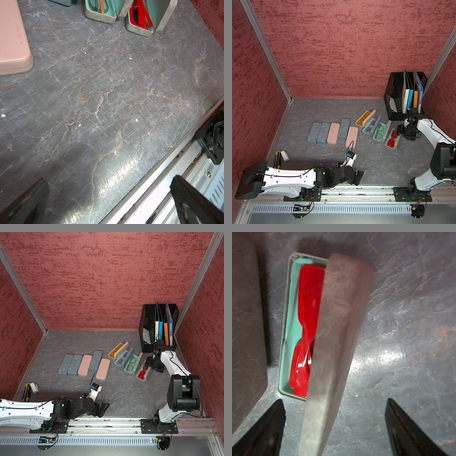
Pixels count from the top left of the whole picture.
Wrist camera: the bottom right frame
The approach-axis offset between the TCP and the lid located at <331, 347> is 0.3in.
